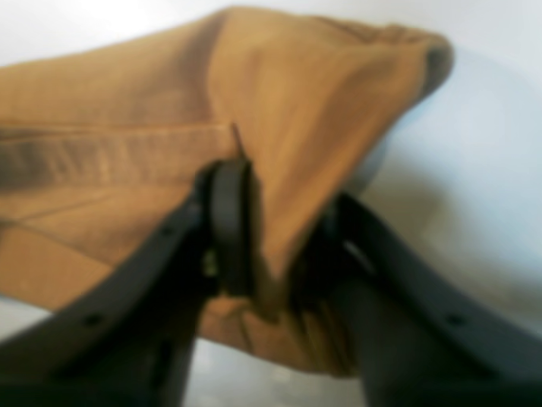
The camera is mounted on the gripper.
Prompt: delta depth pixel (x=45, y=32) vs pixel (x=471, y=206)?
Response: 1.7 inches

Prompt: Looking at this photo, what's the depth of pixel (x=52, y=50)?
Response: 6.0 inches

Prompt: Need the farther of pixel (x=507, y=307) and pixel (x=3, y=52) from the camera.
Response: pixel (x=3, y=52)

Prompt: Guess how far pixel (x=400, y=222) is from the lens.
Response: 4.7 inches

